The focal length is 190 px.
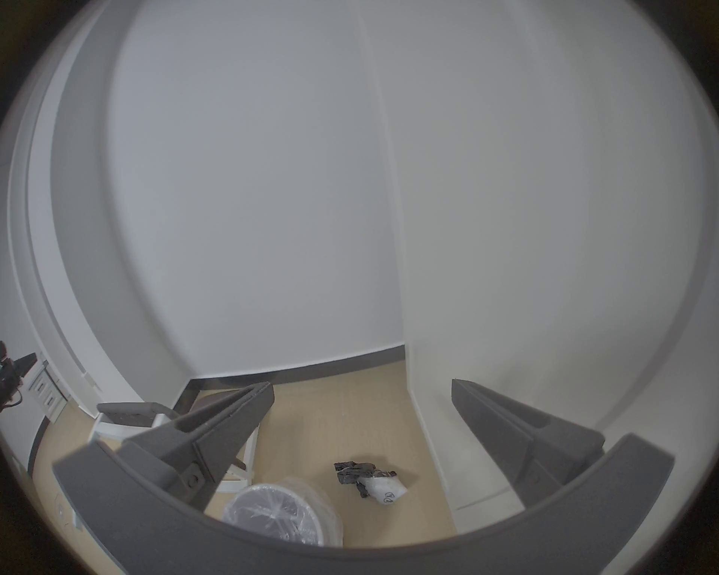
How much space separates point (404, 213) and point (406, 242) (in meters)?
0.05

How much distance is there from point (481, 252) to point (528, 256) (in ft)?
0.16

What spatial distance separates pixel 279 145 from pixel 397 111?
1.308 feet

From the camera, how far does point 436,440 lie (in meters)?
0.34

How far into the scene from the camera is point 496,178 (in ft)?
0.33

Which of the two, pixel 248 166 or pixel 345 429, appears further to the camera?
pixel 345 429

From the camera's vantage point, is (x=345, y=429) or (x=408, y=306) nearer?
(x=408, y=306)

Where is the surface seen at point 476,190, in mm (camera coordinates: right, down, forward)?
(89, -75, 125)

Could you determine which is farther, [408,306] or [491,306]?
[408,306]

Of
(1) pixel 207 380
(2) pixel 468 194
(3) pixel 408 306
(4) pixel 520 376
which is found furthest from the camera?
(1) pixel 207 380

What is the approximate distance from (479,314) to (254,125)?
26.60 inches

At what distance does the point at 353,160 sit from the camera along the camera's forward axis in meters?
0.48

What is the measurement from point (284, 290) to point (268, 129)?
1.620ft

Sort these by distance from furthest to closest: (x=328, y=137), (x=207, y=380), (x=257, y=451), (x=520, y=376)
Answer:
(x=207, y=380) > (x=257, y=451) > (x=328, y=137) > (x=520, y=376)

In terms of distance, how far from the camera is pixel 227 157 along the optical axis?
427 millimetres

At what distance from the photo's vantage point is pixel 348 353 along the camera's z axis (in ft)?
2.48

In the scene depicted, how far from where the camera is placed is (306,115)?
412mm

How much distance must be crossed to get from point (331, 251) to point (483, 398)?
557 mm

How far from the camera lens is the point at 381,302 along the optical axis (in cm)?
67.4

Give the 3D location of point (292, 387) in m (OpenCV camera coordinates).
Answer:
(-0.295, 0.435, 0.761)

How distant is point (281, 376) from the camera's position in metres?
0.77

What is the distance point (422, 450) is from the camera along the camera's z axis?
0.46 meters

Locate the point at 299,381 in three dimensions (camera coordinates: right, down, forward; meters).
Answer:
(-0.267, 0.415, 0.785)
